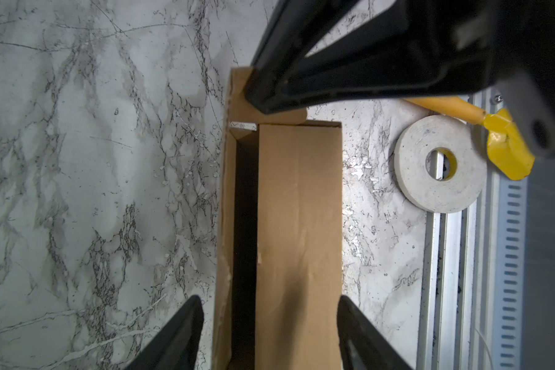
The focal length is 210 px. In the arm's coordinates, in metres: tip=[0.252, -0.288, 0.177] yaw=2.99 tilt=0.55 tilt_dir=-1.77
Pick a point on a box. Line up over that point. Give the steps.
Box: pixel (278, 274)
Where the gripper would land: (265, 295)
Gap right in the image ≈ 0.008 m
Gap up in the image ≈ 0.010 m
Image right, in the arm's axes = (cos(yaw), sin(yaw)) = (cos(2.99), sin(2.99)) = (-0.989, 0.151)
Image up, in the arm's axes = (-sin(yaw), cos(yaw)) = (-0.151, -0.989)
Move = gap right · image right + gap up · image up = 0.008 · (-0.989, 0.151) + 0.010 · (-0.151, -0.989) = (-0.009, -0.009) m
New position = tip + move = (0.252, -0.288) + (-0.009, -0.009) = (0.243, -0.297) m
Length of the move = √((-0.009)² + (-0.009)²) = 0.013 m
Lined up before moving (within 0.02 m)? 0.013 < 0.02, so yes
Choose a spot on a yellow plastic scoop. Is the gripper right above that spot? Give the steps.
Yellow plastic scoop: pixel (510, 156)
Where the gripper would land: (265, 295)
Gap right in the image ≈ 0.312 m
Gap up in the image ≈ 0.103 m
Image right, in the arm's axes = (cos(yaw), sin(yaw)) = (cos(2.99), sin(2.99)) = (-0.989, 0.151)
Image up, in the arm's axes = (-sin(yaw), cos(yaw)) = (-0.151, -0.989)
Move = gap right · image right + gap up · image up = 0.312 · (-0.989, 0.151) + 0.103 · (-0.151, -0.989) = (-0.324, -0.055) m
New position = tip + move = (0.252, -0.288) + (-0.324, -0.055) = (-0.072, -0.343) m
Length of the move = √((-0.324)² + (-0.055)²) = 0.329 m
Lined up (within 0.02 m)? 0.329 ≥ 0.02, so no
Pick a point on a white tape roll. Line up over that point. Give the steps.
White tape roll: pixel (441, 133)
Where the gripper would land: (265, 295)
Gap right in the image ≈ 0.233 m
Gap up in the image ≈ 0.134 m
Image right, in the arm's axes = (cos(yaw), sin(yaw)) = (cos(2.99), sin(2.99)) = (-0.989, 0.151)
Image up, in the arm's axes = (-sin(yaw), cos(yaw)) = (-0.151, -0.989)
Move = gap right · image right + gap up · image up = 0.233 · (-0.989, 0.151) + 0.134 · (-0.151, -0.989) = (-0.251, -0.097) m
New position = tip + move = (0.252, -0.288) + (-0.251, -0.097) = (0.001, -0.385) m
Length of the move = √((-0.251)² + (-0.097)²) = 0.269 m
Lined up before moving (within 0.02 m)? 0.269 ≥ 0.02, so no
